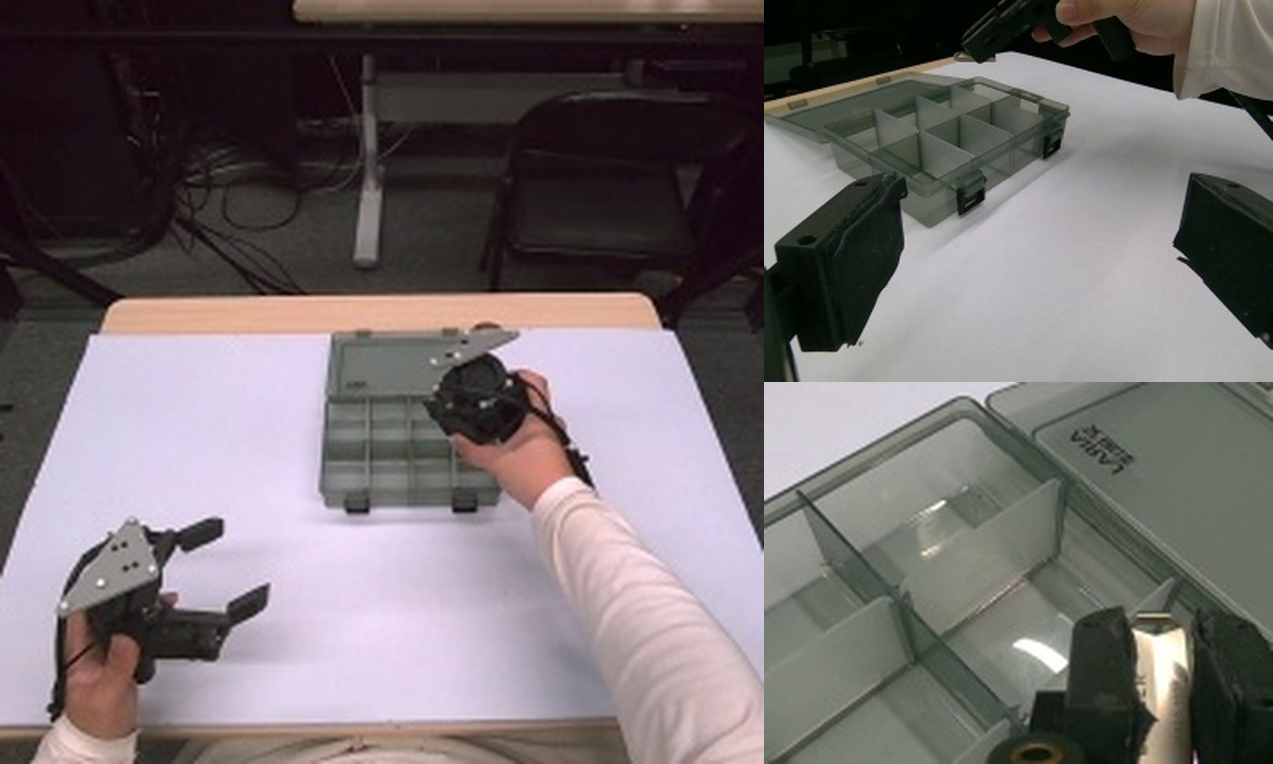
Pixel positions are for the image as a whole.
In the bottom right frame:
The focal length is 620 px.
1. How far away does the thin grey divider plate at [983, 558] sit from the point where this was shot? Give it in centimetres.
~19.7 centimetres
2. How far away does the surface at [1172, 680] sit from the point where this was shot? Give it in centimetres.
~9.2 centimetres
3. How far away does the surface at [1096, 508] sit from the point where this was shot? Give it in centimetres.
~19.7 centimetres
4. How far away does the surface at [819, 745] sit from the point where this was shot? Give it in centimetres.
~19.1 centimetres
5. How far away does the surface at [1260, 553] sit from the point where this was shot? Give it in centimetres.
~22.5 centimetres
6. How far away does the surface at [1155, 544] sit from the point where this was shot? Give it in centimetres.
~18.6 centimetres
